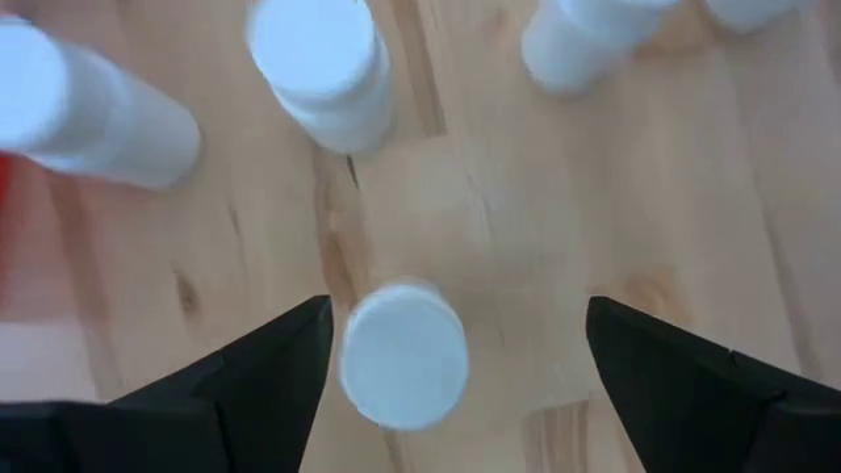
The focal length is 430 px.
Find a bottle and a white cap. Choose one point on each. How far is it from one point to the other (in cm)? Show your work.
Bottle: at (317, 45), depth ≈ 11.7 cm
White cap: at (404, 367), depth ≈ 11.7 cm
Offset across the image ≈ 9.2 cm
Depth offset = 11.7 - 11.7 = 0.0 cm
Distance = √(offset across the image² + depth offset²) = √(9.2² + 0.0²) = 9.2 cm
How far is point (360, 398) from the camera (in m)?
0.117
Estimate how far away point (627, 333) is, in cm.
8.8
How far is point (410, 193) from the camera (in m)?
0.188
